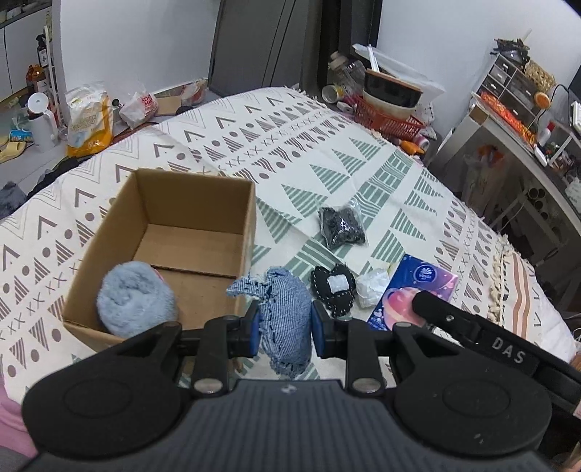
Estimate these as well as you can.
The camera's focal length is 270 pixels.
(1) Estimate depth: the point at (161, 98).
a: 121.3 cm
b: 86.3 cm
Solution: a
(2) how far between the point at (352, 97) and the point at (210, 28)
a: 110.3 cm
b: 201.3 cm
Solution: a
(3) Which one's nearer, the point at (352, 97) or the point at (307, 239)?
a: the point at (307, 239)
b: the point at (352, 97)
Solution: a
